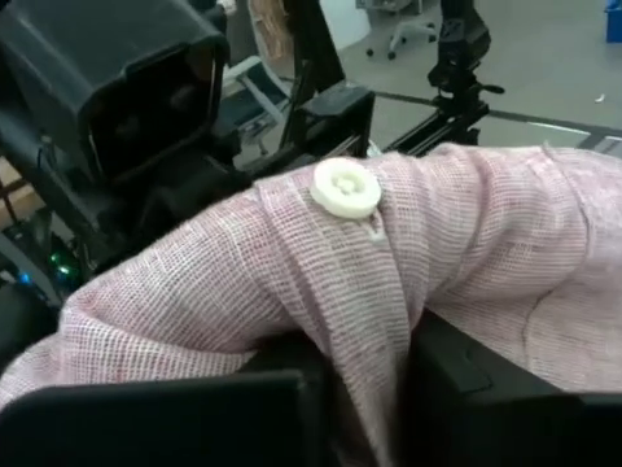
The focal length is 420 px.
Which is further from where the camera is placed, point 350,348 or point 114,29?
point 114,29

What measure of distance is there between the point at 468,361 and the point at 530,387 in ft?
0.035

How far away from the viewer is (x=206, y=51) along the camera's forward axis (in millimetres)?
159

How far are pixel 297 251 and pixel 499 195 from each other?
0.155ft

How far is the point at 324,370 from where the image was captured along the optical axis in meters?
0.066

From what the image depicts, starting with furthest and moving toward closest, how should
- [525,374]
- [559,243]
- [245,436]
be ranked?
[559,243], [525,374], [245,436]

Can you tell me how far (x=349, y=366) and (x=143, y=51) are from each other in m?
0.134

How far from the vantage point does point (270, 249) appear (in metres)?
0.071

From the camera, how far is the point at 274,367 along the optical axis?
0.065 metres

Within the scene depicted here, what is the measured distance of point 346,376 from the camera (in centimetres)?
6.9

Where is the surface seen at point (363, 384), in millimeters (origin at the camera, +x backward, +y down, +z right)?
(-70, 26, 9)

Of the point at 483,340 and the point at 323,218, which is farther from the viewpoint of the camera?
the point at 483,340

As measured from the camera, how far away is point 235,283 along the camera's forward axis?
0.230ft

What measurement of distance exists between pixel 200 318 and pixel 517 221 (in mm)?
68

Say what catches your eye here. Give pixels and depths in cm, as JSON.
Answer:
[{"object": "pink garment", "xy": [363, 330], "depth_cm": 7.1}, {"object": "white button", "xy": [346, 191], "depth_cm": 7.3}]

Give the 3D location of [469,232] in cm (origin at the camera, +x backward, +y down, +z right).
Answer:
(-8.5, 0.0, 3.3)

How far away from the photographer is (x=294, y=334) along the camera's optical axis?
76mm

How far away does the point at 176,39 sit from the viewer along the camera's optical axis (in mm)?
152
